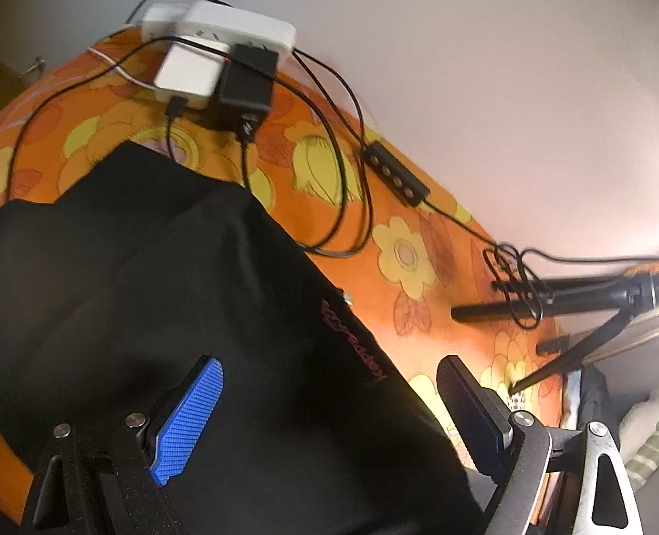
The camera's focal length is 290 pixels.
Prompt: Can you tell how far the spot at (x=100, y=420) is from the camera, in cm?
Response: Around 9.6 cm.

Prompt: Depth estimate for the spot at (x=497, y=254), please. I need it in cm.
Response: The spot at (x=497, y=254) sits about 21.1 cm away.

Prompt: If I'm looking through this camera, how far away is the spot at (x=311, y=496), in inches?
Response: I'd say 4.8 in.

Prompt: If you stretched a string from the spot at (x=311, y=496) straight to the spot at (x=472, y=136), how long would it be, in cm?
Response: Around 30.8 cm, point to point.

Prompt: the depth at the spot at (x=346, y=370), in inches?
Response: 6.0 in from the camera.

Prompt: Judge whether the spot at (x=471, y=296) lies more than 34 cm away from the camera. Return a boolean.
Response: false

